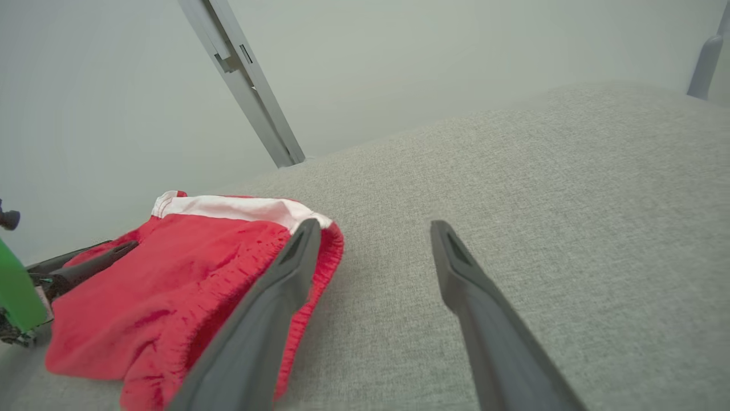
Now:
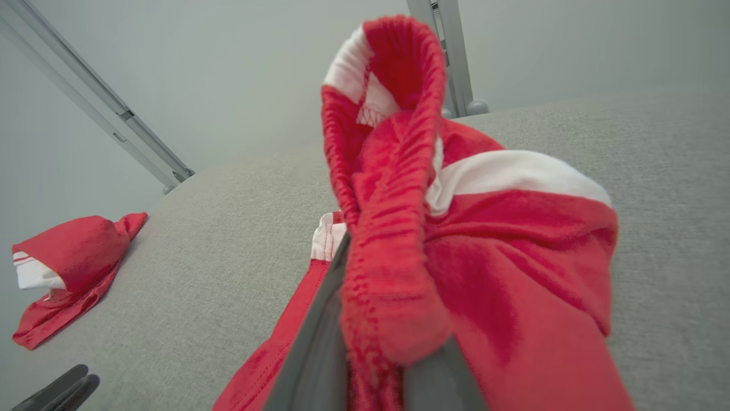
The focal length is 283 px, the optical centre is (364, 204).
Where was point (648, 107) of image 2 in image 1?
[359, 152]
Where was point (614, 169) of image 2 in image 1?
[319, 194]
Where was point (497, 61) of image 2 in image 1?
[313, 127]
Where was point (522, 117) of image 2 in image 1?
[293, 168]
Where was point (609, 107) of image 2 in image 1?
[342, 155]
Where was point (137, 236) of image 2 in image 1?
out of view
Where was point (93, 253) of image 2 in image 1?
out of view
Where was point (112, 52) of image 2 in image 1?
out of view
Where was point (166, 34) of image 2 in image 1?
out of view
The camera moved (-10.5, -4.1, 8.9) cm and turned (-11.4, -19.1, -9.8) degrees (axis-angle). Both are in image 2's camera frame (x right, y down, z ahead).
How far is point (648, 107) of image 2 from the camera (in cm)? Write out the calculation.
In image 1: (359, 152)
Lens distortion: too large to triangulate
Depth by eye ≈ 21.0 cm
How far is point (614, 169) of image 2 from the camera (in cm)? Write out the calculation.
In image 1: (319, 194)
Lens distortion: small
With the camera's turn undone = (319, 194) rotated by (11.4, 19.1, 9.8) degrees = (422, 136)
Shift in x = 422 - 614 = -192 px
Pixels from centre = 422 - 364 = 58 px
Depth = (focal length * move right - pixels from centre * move ahead) / shift = (283 * (-10.5) - 58 * 8.9) / (-192) = (-2971.5 - 516.2) / (-192) = -3487.7 / (-192) = 18.2 cm
